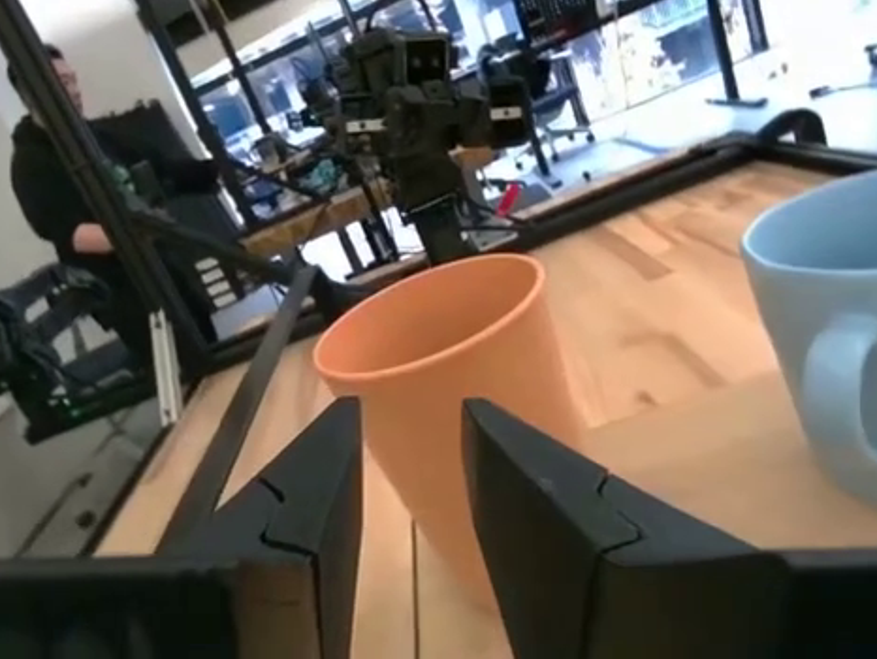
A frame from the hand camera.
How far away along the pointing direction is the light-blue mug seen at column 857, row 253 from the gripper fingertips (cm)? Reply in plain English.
To be level with the light-blue mug seen at column 857, row 253, the gripper must still advance 13.4 centimeters.
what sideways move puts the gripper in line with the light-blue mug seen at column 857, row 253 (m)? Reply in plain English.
Measured sideways from the fingers, the position of the light-blue mug seen at column 857, row 253 is 0.178 meters to the right.
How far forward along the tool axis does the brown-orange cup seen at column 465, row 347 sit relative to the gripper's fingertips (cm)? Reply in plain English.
Ignoring sideways offset, the brown-orange cup seen at column 465, row 347 is ahead of the fingertips along the gripper's axis by 6.9 centimeters.
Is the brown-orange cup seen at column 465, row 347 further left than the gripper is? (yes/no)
no
